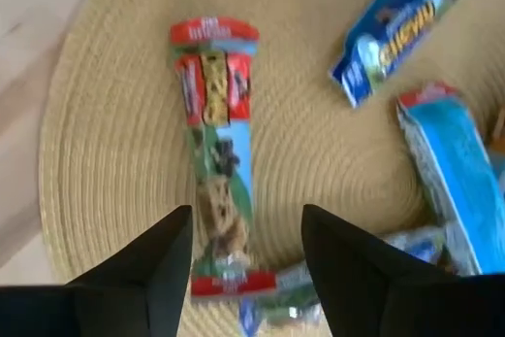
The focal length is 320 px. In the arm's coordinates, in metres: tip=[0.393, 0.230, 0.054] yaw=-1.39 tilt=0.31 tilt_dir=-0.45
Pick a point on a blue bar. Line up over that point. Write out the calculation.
Blue bar: at (388, 41)
Where the gripper would land: (228, 196)
Gap right in the picture: about 0.076 m
Gap up in the picture: about 0.071 m
Picture right, in the arm's axes = (cos(yaw), sin(yaw)) = (cos(-1.39), sin(-1.39)) = (0.180, -0.984)
Picture up, in the arm's axes = (-sin(yaw), cos(yaw)) = (0.984, 0.180)
Move = gap right * picture right + gap up * picture up = 0.076 * (0.180, -0.984) + 0.071 * (0.984, 0.180) = (0.084, -0.062) m
Target = tip + move = (0.393, 0.230) + (0.084, -0.062) = (0.477, 0.168) m
Length of the move = sqrt(0.084^2 + (-0.062)^2) = 0.104 m
Lined up before moving (within 0.02 m)? 0.104 >= 0.02, so no
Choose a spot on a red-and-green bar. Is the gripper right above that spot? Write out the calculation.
Red-and-green bar: at (217, 153)
Where the gripper would land: (228, 196)
Gap right in the picture: about -0.005 m
Gap up in the picture: about 0.019 m
Picture right, in the arm's axes = (cos(yaw), sin(yaw)) = (cos(-1.39), sin(-1.39)) = (0.180, -0.984)
Picture up, in the arm's axes = (-sin(yaw), cos(yaw)) = (0.984, 0.180)
Move = gap right * picture right + gap up * picture up = -0.005 * (0.180, -0.984) + 0.019 * (0.984, 0.180) = (0.018, 0.008) m
Target = tip + move = (0.393, 0.230) + (0.018, 0.008) = (0.411, 0.238) m
Length of the move = sqrt(0.018^2 + 0.008^2) = 0.01970 m
Lined up (within 0.02 m)? 0.01970 < 0.02, so yes
